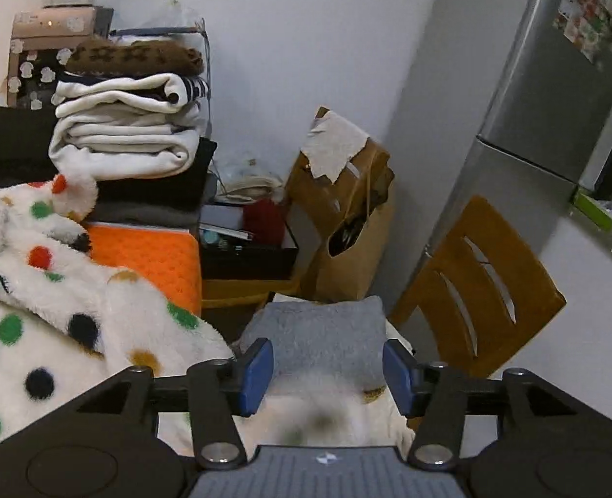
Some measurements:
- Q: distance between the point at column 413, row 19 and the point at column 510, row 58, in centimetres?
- I get 49.5 centimetres.
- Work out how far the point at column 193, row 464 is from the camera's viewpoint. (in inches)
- The point at column 193, row 464 sits about 2.1 inches away.
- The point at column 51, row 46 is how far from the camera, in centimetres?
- Maybe 69.1 centimetres.
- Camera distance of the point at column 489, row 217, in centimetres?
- Maybe 77.4 centimetres.
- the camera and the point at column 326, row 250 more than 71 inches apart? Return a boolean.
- false
